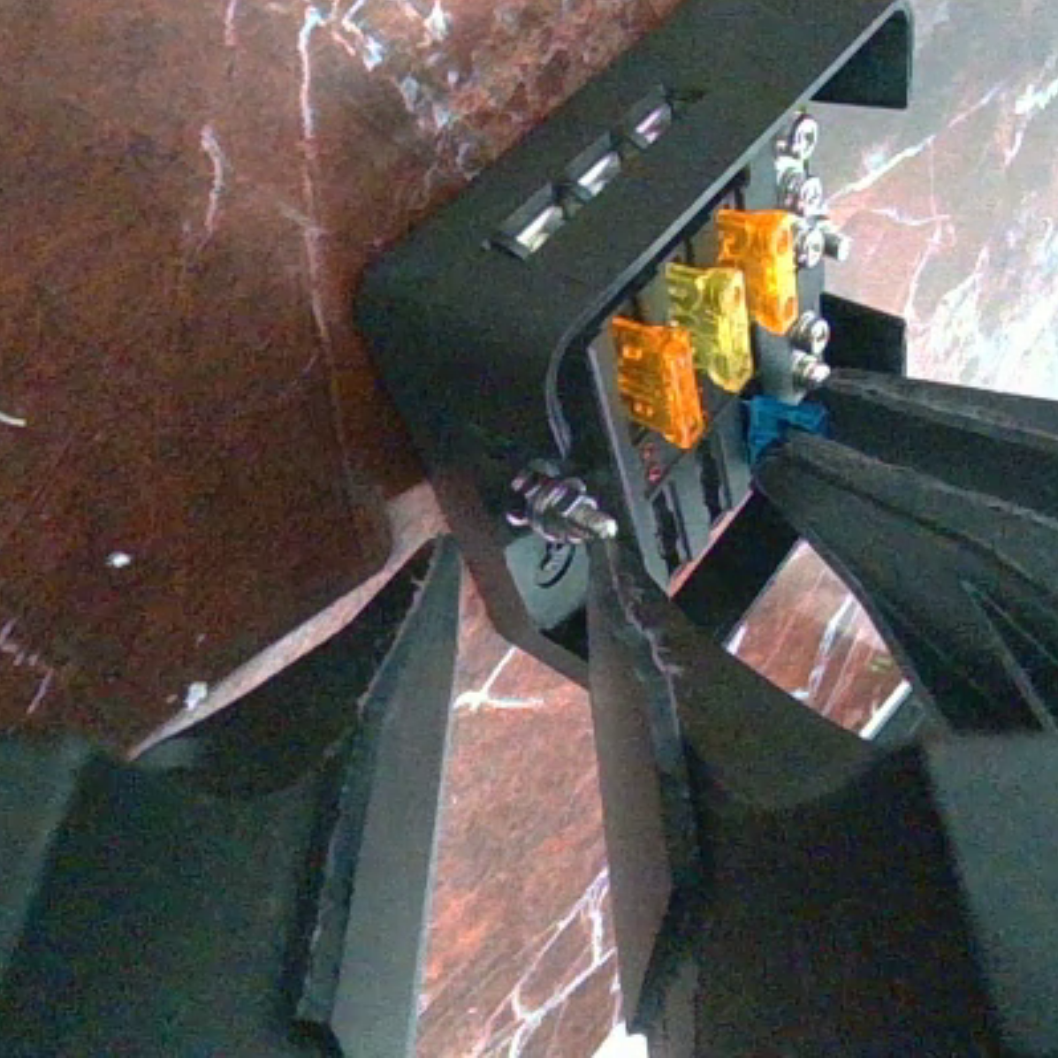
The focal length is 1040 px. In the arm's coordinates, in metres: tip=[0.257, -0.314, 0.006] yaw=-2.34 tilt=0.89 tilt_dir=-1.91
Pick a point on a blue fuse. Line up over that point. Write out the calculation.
Blue fuse: pixel (772, 420)
Going straight down, the gripper lands at: (482, 549)
Offset right in the picture ≈ 0.049 m
Offset up in the picture ≈ 0.007 m
Picture right, in the arm's axes = (cos(yaw), sin(yaw)) = (cos(-2.34), sin(-2.34)) = (-0.696, -0.718)
Picture up, in the arm's axes = (-sin(yaw), cos(yaw)) = (0.718, -0.696)
Move = offset right × picture right + offset up × picture up = 0.049 × (-0.696, -0.718) + 0.007 × (0.718, -0.696) = (-0.029, -0.040) m
Goal = tip + move = (0.257, -0.314) + (-0.029, -0.040) = (0.228, -0.354) m
Length of the move = √((-0.029)² + (-0.040)²) = 0.049 m
Lined up before the move (within 0.02 m)? 0.049 ≥ 0.02, so no
